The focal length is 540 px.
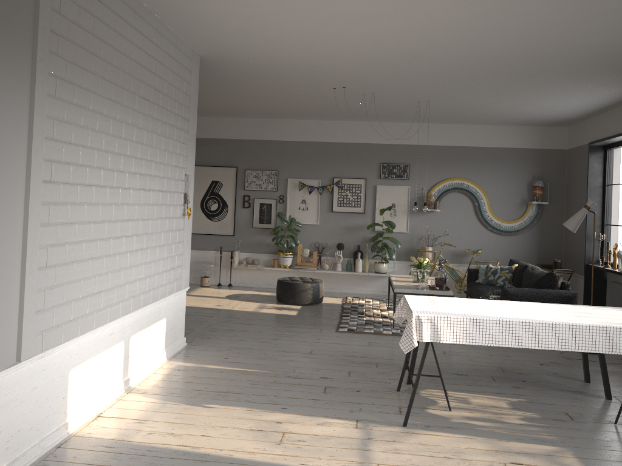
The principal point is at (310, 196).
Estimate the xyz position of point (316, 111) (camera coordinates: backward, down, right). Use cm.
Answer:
(-864, -136, 8)

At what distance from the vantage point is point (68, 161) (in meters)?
3.20

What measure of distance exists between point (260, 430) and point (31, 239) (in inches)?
73.5

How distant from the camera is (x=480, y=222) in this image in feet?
30.1

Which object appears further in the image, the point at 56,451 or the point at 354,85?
the point at 354,85

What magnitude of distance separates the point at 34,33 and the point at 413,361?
12.2ft

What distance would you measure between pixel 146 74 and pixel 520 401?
13.0ft

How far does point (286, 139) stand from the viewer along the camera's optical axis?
9546 mm

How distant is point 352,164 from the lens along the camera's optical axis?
9416mm

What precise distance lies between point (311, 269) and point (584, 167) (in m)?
4.62

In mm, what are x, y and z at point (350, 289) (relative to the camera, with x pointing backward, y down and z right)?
(-9359, 1618, 693)

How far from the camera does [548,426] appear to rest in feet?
12.4

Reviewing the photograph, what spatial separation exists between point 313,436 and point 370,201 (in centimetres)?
617

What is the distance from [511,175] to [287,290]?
4.31 m

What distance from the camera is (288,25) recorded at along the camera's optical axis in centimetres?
454

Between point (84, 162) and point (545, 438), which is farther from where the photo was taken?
point (545, 438)

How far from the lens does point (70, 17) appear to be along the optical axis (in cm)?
315

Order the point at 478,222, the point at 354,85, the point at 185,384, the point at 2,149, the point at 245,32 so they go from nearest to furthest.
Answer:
the point at 2,149
the point at 185,384
the point at 245,32
the point at 354,85
the point at 478,222

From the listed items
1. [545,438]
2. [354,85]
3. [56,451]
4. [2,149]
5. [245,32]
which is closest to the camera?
[2,149]

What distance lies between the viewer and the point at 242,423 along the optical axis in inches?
143

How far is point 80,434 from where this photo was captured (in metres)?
3.35

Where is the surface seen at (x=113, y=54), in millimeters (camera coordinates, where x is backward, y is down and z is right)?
(-3694, -973, -1359)

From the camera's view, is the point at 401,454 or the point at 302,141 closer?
the point at 401,454
